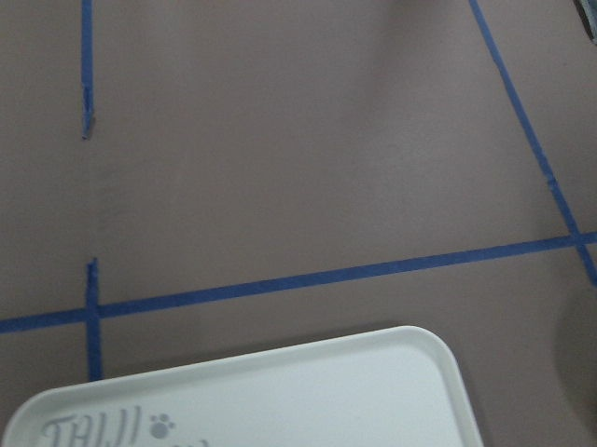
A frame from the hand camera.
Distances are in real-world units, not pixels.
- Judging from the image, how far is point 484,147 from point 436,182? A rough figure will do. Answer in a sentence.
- The actual distance between point 484,147 and point 436,182 is close to 6 centimeters.
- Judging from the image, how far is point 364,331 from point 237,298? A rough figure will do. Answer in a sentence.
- The actual distance between point 364,331 and point 237,298 is close to 10 centimeters.
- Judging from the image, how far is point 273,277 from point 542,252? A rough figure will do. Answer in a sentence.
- The actual distance between point 273,277 and point 542,252 is close to 23 centimeters.
